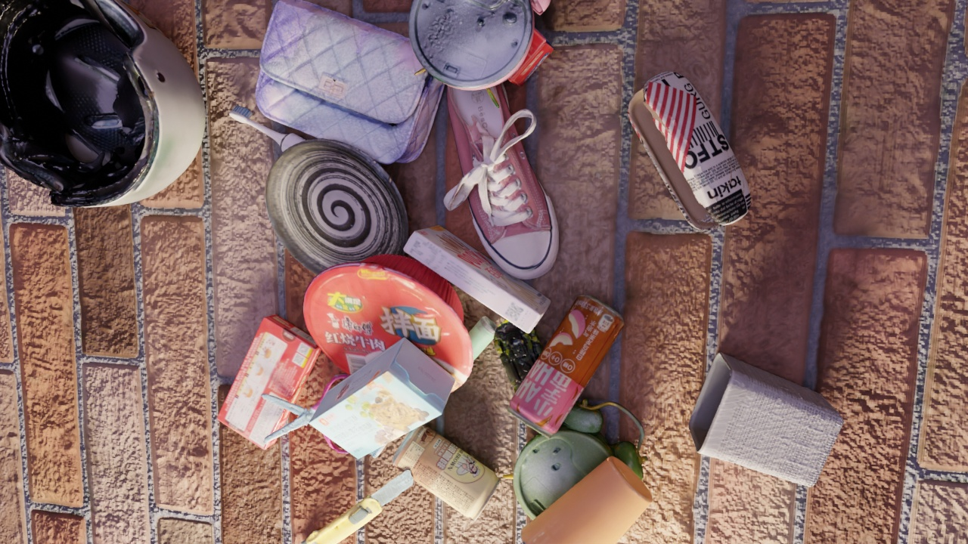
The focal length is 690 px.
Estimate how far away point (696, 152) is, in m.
0.662
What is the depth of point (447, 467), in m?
0.762
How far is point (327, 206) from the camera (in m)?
0.767
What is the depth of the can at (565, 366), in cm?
72.4
